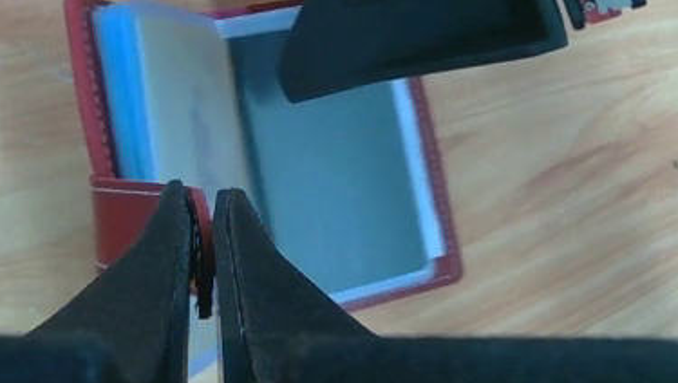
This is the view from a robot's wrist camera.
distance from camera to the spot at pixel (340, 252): 25.6 centimeters
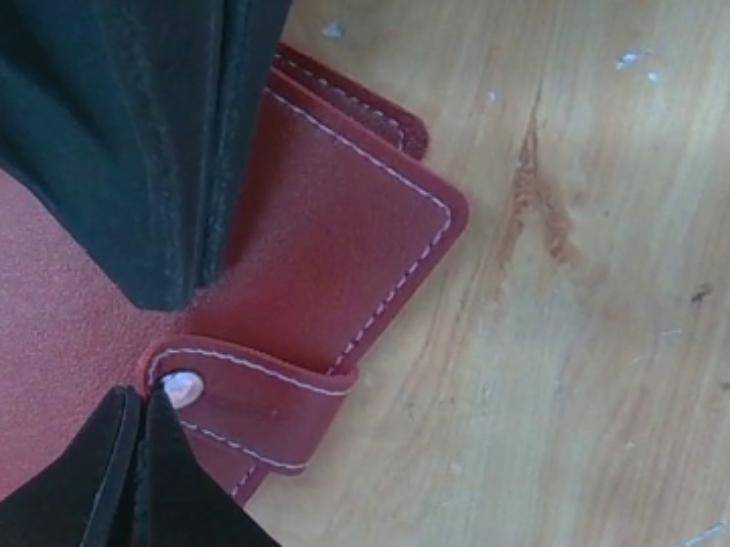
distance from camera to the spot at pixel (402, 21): 14.8 centimeters
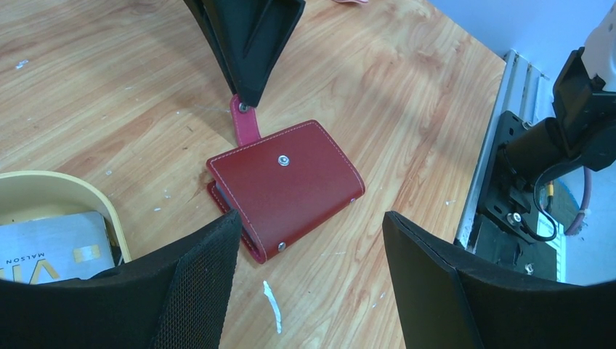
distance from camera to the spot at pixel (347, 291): 23.1 centimeters
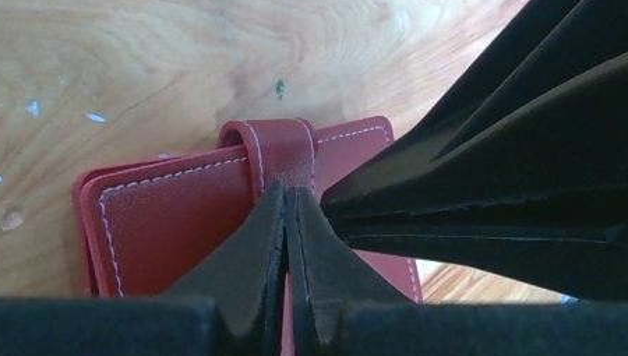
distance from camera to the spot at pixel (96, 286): 12.8 centimeters
